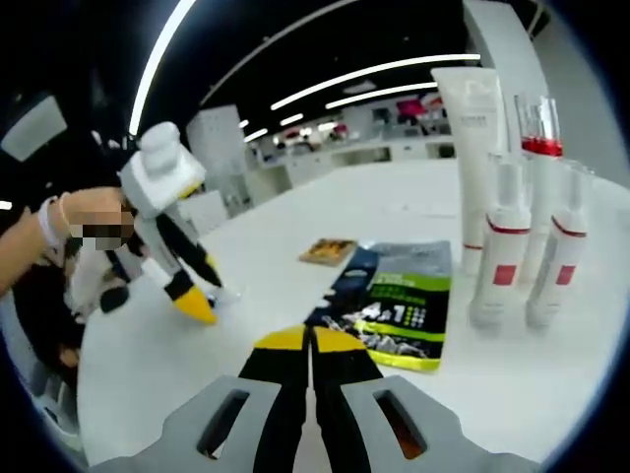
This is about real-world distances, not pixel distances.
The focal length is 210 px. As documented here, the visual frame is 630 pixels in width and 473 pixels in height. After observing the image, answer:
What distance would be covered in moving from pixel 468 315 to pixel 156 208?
0.890 feet

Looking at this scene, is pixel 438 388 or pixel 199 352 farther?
pixel 199 352

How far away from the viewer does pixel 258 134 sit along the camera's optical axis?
4099 millimetres

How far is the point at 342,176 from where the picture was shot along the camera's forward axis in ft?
2.499

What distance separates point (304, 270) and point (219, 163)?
151.86 inches

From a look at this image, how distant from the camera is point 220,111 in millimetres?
3314

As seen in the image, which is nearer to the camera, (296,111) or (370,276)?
(370,276)

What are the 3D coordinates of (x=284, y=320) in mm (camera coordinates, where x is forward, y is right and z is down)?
(187, -27, 81)

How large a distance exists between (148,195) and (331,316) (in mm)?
190

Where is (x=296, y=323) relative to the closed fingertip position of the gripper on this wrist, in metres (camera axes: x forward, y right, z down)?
(0.052, -0.026, 0.025)

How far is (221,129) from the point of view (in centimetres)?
340.1

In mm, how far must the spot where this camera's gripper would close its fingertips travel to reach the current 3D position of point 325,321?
47

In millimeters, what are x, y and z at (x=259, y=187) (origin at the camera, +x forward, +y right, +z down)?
(3181, -846, -762)

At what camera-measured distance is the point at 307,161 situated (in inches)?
94.13

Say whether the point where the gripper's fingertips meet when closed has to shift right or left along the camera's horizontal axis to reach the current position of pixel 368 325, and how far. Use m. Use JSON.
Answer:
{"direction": "right", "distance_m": 0.033}

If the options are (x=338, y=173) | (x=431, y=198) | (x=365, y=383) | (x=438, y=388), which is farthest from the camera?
(x=338, y=173)

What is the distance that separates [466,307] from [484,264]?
0.056 meters

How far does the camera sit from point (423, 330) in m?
0.129

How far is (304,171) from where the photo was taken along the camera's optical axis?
2.452 meters

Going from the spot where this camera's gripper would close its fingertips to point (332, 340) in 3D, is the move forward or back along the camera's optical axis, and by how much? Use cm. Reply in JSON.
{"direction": "back", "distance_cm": 3.8}

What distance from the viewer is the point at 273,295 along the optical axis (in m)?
0.228

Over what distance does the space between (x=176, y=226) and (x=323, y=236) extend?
21.4cm

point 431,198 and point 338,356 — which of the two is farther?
point 431,198

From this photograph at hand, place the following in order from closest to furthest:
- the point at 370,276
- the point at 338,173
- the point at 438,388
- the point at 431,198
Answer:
the point at 438,388 < the point at 370,276 < the point at 431,198 < the point at 338,173

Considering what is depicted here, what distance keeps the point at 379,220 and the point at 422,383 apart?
0.873ft

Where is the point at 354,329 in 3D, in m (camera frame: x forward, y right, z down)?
(0.152, 0.033, 0.074)

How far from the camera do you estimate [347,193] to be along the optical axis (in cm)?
52.4
